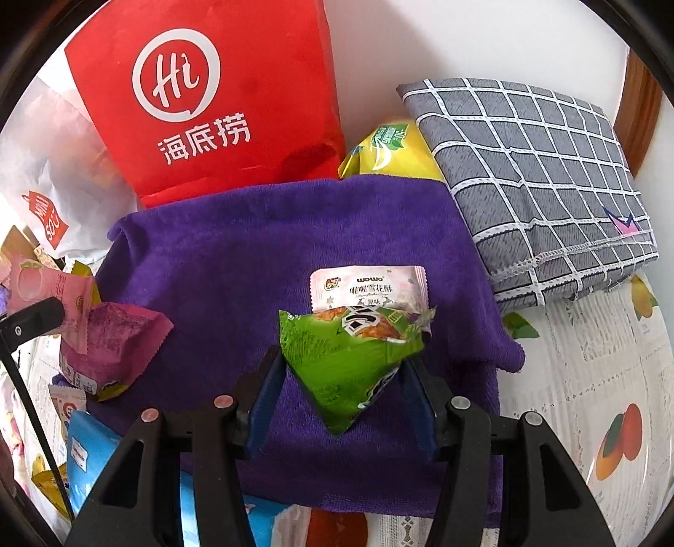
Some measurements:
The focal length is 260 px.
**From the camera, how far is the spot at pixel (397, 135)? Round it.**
Somewhere near 20 centimeters.

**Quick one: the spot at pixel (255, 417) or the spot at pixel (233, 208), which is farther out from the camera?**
That would be the spot at pixel (233, 208).

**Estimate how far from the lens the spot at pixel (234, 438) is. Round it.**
Somewhere near 6 centimeters.

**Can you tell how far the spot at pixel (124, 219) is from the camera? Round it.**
Roughly 21 centimeters from the viewpoint.

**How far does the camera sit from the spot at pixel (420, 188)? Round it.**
The spot at pixel (420, 188) sits about 18 centimeters away.

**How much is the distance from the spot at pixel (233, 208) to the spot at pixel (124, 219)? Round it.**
The distance is about 15 centimeters.

